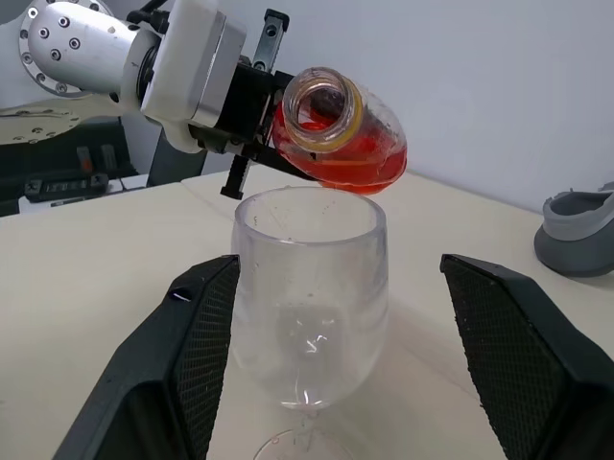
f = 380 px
Less than 64 centimeters between the lens and the spot at (539, 245)? (yes/no) yes
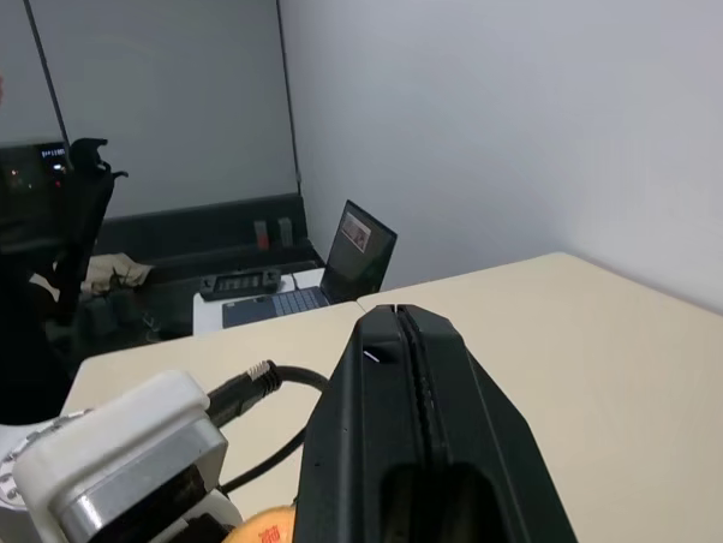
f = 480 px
Less than 20 centimeters between the lens and the spot at (429, 388)? (yes/no) yes
